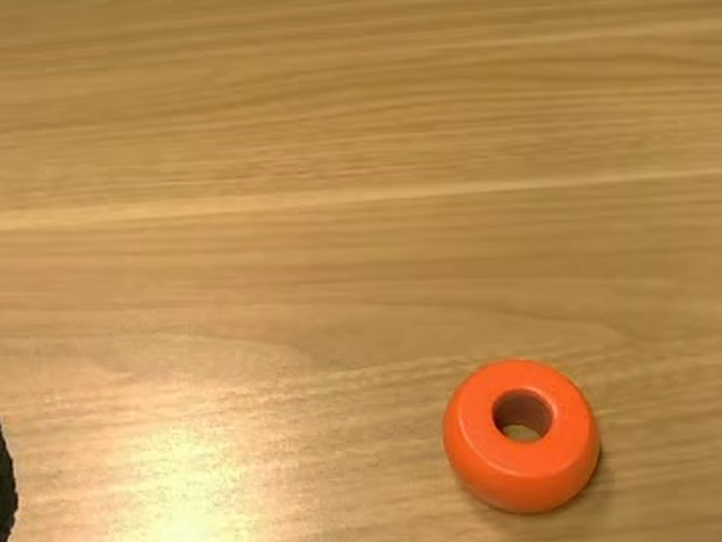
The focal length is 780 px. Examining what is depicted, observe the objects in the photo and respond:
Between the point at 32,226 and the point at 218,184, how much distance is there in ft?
0.25

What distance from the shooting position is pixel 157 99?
1.195ft

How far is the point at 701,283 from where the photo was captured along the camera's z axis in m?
0.27

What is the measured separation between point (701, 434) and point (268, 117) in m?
0.22

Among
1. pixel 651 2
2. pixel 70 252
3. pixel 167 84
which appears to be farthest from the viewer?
pixel 651 2

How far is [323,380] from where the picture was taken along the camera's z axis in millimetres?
255

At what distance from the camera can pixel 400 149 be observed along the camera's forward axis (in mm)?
331

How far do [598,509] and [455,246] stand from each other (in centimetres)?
10.7

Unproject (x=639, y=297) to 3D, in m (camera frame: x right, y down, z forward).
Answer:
(0.097, 0.009, 0.269)

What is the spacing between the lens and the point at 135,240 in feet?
0.99

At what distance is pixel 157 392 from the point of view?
0.835 feet

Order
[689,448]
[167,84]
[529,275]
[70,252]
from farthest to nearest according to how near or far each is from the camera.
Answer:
[167,84] > [70,252] > [529,275] > [689,448]

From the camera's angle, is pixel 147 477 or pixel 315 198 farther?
pixel 315 198

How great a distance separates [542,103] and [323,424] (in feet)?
0.61

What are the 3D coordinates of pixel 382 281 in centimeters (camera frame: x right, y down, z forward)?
(0.8, 0.3, 28.1)

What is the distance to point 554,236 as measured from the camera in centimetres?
29.1

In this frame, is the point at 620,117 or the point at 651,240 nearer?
the point at 651,240

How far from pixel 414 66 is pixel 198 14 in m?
0.13

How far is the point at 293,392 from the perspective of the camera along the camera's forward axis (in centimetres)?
25.2

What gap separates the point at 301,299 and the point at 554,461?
107mm

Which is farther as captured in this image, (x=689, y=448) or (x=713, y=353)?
(x=713, y=353)

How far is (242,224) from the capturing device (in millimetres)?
304

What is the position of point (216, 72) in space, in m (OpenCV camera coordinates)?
(-0.072, -0.099, 0.378)
